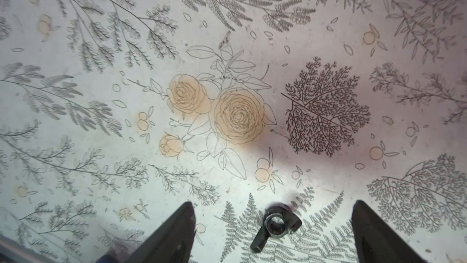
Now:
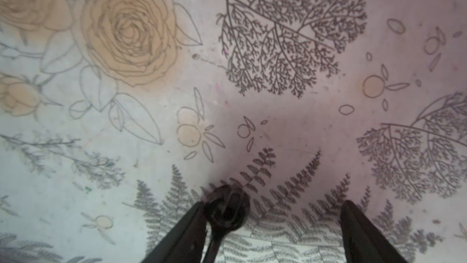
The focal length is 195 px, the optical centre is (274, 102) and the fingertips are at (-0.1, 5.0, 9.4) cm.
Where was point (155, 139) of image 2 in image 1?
[242, 176]
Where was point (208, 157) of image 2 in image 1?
[272, 190]
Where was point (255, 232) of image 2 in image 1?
[297, 245]
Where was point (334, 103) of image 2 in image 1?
[352, 162]
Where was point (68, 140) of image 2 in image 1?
[192, 173]
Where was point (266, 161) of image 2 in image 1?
[308, 195]
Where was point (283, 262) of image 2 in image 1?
out of view
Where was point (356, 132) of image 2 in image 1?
[366, 180]
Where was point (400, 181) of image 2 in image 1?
[398, 217]
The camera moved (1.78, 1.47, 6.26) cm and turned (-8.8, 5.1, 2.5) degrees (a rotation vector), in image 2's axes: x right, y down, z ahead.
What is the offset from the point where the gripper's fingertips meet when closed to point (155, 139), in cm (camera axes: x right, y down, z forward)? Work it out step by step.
Match in image 1: (242, 176)
Lens distortion: small
Corrected for the turn = (242, 176) rotated by (8.8, -5.1, -2.5) degrees = (228, 146)
Parallax in x = 228 - 155 = 73 px
Pixels from centre = 228 - 274 = -46 px
Depth = (focal length · move right - pixels from centre · move ahead) / parallax = (195 · 1.78 - (-46) · 6.26) / 73 = (347.1 - (-287.96)) / 73 = 635.06 / 73 = 8.7 cm
Right of the camera ≈ -5.3 cm
Down from the camera ≈ 1.5 cm
Offset = (right, down, depth) - fingertips = (-5.3, 1.5, 8.7) - (-0.1, 5.0, 9.4) = (-5.2, -3.5, -0.7) cm
If I closed now, would that point be between the fingertips? no
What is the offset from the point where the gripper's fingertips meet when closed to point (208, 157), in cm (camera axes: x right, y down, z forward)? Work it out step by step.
Match in image 1: (272, 190)
Lens distortion: small
Corrected for the turn = (272, 190) rotated by (8.8, -5.1, -2.5) degrees = (258, 157)
Parallax in x = 258 - 208 = 50 px
Pixels from centre = 258 - 274 = -16 px
Depth = (focal length · move right - pixels from centre · move ahead) / parallax = (195 · 1.78 - (-16) · 6.26) / 50 = (347.1 - (-100.16)) / 50 = 447.26 / 50 = 8.9 cm
Right of the camera = (x - centre x) · depth / focal length = (208 - 274) · 8.9 / 195 = -3.0 cm
Down from the camera = (y - centre y) · depth / focal length = (157 - 102) · 8.9 / 195 = 2.5 cm
Offset = (right, down, depth) - fingertips = (-3.0, 2.5, 8.9) - (-0.1, 5.0, 9.4) = (-2.9, -2.5, -0.5) cm
If I closed now, would that point be between the fingertips? no
